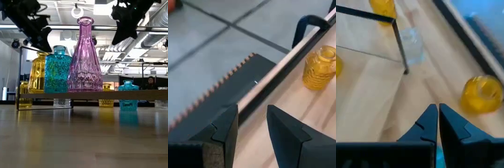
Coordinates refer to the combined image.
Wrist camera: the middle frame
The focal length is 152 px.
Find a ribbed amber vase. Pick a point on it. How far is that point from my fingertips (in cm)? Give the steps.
Where the fingertips would meet: at (254, 111), depth ≈ 11.0 cm
Ribbed amber vase: at (322, 68), depth ≈ 31.9 cm
Ahead = object depth − fingertip depth = 31.9 − 11.0 = 20.9 cm
Right of the fingertips ≈ 16.2 cm
Down from the fingertips ≈ -5.6 cm
Total distance = √(ahead² + right² + down²) = √(20.9² + 16.2² + (-5.6)²) = 27.0 cm
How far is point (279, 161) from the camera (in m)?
0.082
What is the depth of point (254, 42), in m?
1.811
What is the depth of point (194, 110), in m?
1.302
